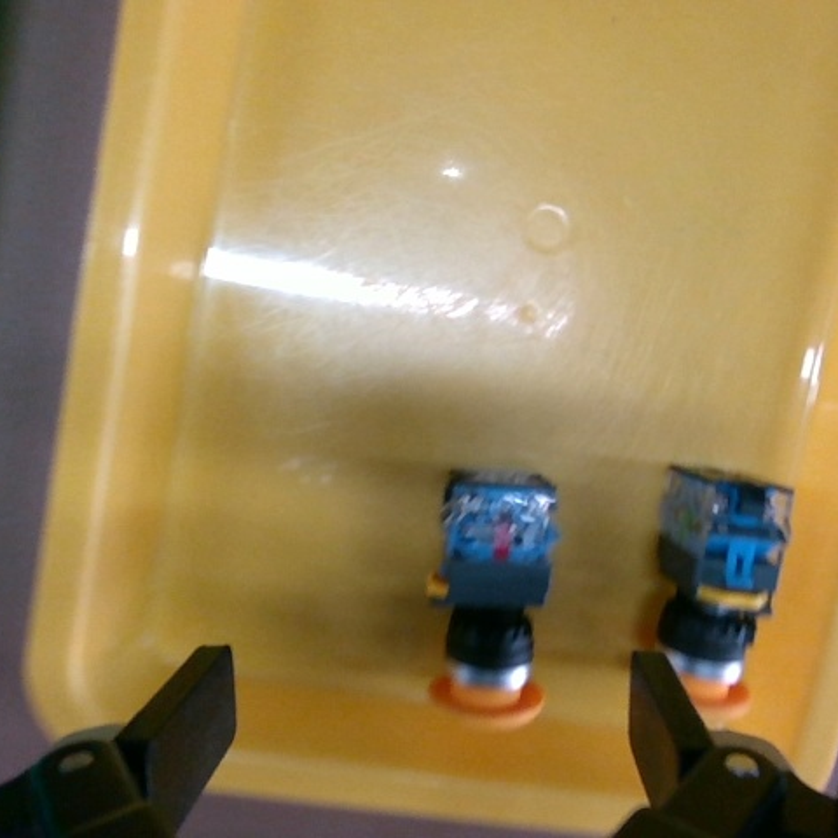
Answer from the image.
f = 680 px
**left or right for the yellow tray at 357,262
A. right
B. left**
B

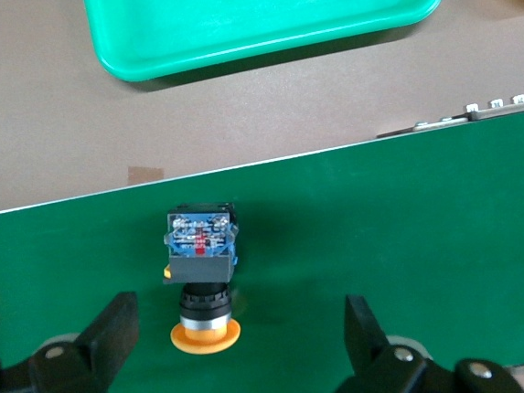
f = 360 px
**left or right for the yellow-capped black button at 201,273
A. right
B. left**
B

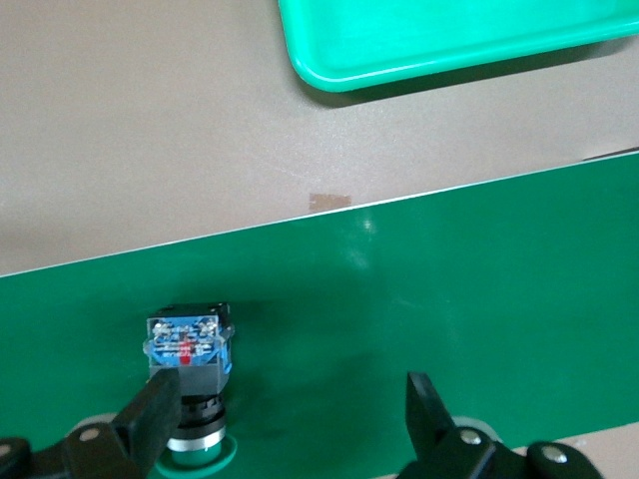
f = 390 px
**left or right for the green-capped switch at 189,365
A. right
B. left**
B

